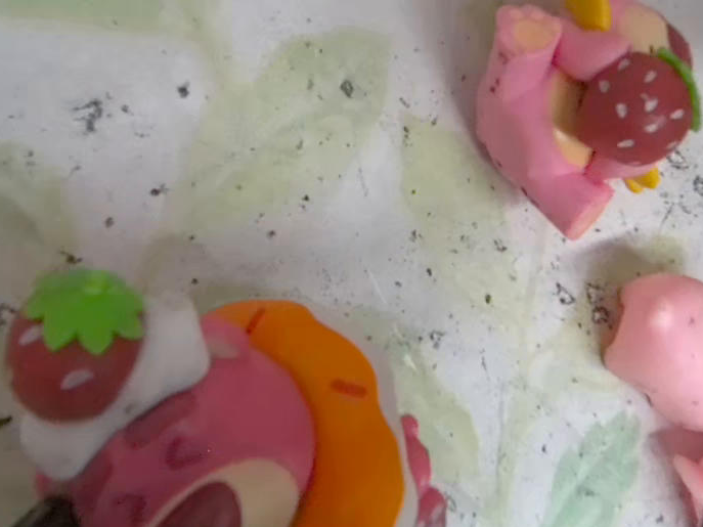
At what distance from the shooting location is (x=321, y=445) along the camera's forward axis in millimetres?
101

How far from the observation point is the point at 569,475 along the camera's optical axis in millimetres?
172

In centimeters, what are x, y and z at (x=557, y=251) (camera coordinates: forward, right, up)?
(17.3, 5.2, 0.4)

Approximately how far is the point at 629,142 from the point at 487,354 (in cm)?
5.7

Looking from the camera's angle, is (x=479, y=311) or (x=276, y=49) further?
(x=479, y=311)

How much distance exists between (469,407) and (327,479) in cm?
6.8

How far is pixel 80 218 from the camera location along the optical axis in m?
0.12

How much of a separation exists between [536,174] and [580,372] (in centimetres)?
5.4

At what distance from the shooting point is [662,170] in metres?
0.19

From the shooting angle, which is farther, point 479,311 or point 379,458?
point 479,311

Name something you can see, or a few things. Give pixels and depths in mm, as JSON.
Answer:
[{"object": "orange-rimmed toy", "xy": [237, 513], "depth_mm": 93}]

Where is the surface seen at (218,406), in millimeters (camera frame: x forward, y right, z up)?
(95, -17, -17)

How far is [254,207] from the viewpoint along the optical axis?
13.9 centimetres

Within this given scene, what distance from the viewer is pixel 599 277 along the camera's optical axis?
0.18 m

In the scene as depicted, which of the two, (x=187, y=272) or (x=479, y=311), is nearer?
(x=187, y=272)

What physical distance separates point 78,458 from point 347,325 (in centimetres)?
6.5

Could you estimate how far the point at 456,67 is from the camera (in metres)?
0.16

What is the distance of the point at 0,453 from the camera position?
0.12m
